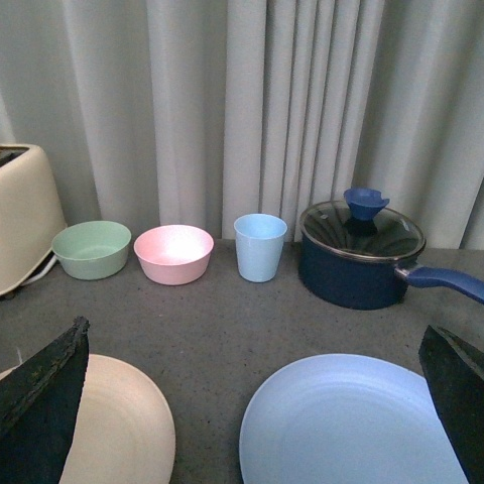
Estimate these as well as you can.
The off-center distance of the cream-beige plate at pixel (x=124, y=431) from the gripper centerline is 95mm left.
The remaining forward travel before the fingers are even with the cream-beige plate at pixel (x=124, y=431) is 157mm.
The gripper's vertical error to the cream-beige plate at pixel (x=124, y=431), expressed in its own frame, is 260mm down.
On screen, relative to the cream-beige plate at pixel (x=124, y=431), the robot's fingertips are higher.
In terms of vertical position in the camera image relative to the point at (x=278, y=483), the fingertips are further up.
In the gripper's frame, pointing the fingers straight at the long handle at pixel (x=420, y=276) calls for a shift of 233mm right and 200mm down.
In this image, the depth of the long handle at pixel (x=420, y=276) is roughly 477mm.
